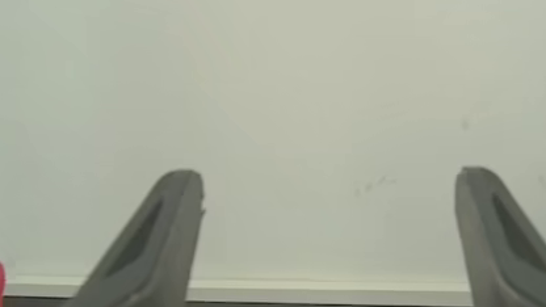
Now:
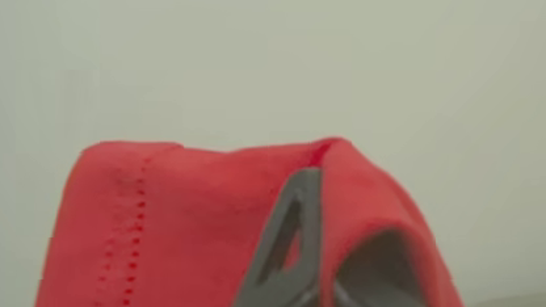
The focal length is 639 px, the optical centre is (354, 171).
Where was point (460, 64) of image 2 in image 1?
out of view
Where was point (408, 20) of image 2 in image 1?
out of view
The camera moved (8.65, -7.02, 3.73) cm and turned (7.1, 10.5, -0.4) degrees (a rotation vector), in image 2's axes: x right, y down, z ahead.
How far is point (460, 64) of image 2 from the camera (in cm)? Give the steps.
Match in image 1: out of view, so can't triangulate
Depth by eye ≈ 53.4 cm
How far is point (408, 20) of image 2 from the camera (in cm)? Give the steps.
Match in image 1: out of view, so can't triangulate
Depth by eye ≈ 52.2 cm
